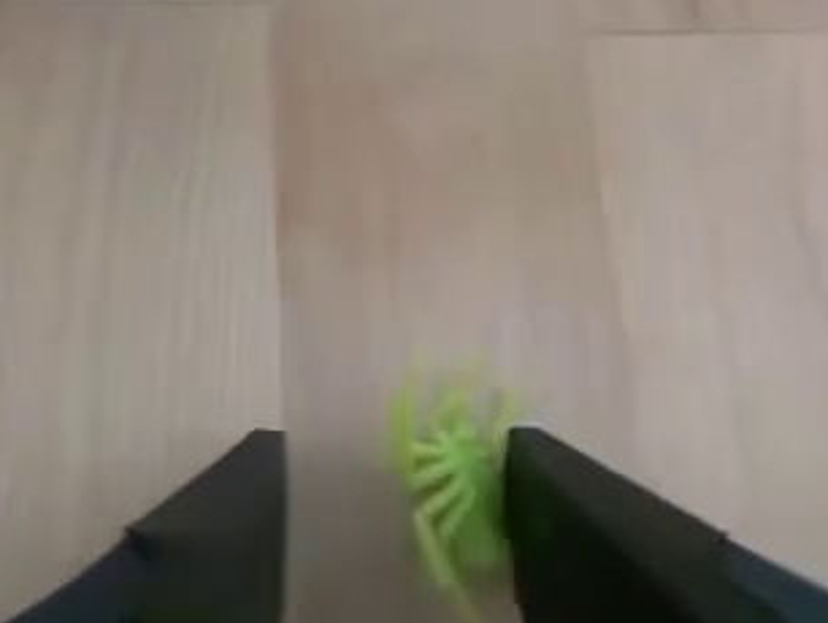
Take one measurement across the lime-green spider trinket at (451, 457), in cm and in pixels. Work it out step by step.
Real size ~ 2.9 cm
Opposite edges: (451, 380), (451, 599)
Size in pixels = 599 - 380 = 219 px
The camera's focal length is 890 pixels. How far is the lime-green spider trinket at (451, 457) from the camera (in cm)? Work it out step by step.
Depth = focal length * real size / size in pixels = 890 * 2.9 / 219 = 11.8 cm
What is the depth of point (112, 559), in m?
0.073
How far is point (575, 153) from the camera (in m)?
0.132
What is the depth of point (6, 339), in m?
0.119
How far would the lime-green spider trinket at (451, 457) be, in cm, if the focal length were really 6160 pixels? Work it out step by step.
Depth = focal length * real size / size in pixels = 6160 * 2.9 / 219 = 81.6 cm
